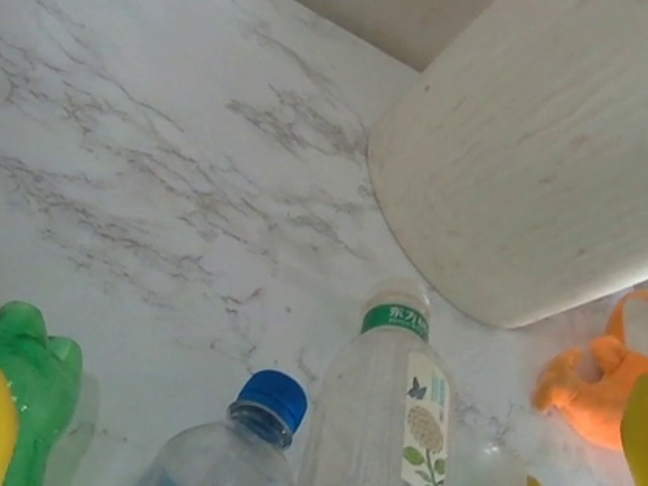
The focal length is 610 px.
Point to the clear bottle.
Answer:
[393, 435]

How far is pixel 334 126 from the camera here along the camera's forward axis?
18.81 inches

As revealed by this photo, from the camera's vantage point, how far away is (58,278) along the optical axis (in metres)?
0.273

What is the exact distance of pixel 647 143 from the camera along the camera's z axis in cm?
33.5

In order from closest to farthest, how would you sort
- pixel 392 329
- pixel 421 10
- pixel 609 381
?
1. pixel 392 329
2. pixel 609 381
3. pixel 421 10

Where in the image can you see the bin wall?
(594,154)

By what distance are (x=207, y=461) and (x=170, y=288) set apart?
4.31 inches

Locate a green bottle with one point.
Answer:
(47, 390)

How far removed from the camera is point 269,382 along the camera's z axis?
0.894 feet

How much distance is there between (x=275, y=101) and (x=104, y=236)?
0.631 feet

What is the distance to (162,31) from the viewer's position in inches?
15.72

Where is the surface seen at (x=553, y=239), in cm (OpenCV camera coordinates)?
(14.8, -0.2, 39.4)

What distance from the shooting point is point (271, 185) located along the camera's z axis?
0.397m

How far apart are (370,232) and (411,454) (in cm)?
19.9

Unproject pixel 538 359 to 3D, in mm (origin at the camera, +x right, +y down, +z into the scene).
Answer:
(176, 95, 507)

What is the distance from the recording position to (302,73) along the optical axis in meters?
0.486

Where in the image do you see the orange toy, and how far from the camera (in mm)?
[609, 379], 497 mm

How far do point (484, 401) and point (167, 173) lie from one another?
266 mm

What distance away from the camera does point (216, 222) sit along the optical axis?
0.351 metres

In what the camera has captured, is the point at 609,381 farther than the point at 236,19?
Yes

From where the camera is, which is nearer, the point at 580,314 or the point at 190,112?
the point at 190,112
